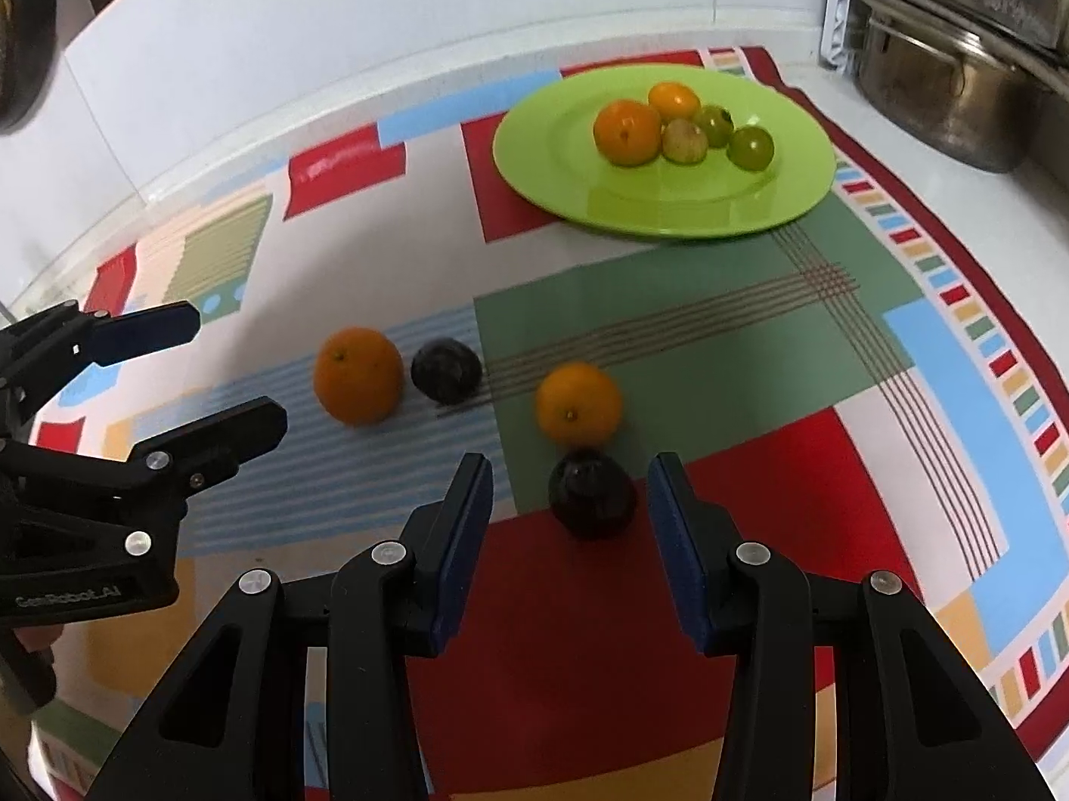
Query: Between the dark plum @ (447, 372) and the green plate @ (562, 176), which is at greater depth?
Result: The green plate, it's more distant.
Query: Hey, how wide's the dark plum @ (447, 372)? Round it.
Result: Somewhere near 3 centimetres.
